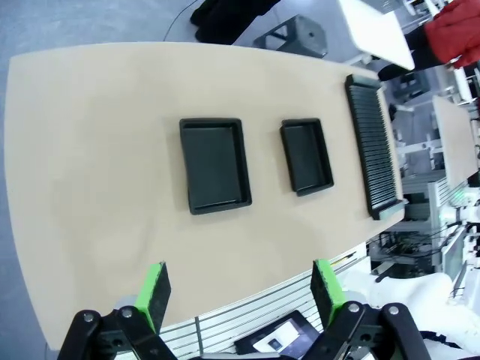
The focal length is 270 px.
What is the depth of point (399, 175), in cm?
94.4
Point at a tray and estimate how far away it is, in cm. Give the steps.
Location: (212, 142)
Endpoints: (186, 167), (245, 160)
Size in the image = sqrt((245 - 186)^2 + (167 - 160)^2) = 59 px
True size ≈ 12.7 cm
Distance from the camera = focal length * true size / size in the image = 270 * 12.7 / 59 = 58.1 cm
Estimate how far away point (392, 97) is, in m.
2.60
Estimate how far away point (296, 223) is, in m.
0.67
